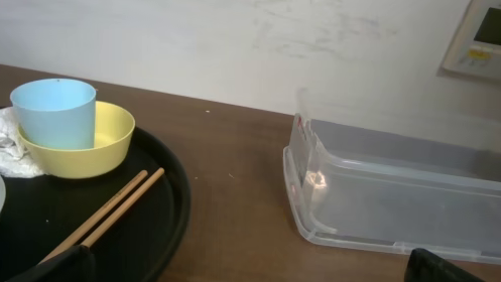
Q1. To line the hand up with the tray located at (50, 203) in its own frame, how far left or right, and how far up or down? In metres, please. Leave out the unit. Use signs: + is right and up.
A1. -0.197, -0.117

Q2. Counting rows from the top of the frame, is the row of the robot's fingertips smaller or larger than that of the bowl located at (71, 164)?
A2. larger

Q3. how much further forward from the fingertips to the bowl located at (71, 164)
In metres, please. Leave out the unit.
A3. 0.225

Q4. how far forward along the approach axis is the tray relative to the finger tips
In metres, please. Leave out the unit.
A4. 0.196

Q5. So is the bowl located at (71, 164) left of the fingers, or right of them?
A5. left

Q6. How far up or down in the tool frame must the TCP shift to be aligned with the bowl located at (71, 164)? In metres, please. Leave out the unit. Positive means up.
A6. -0.088

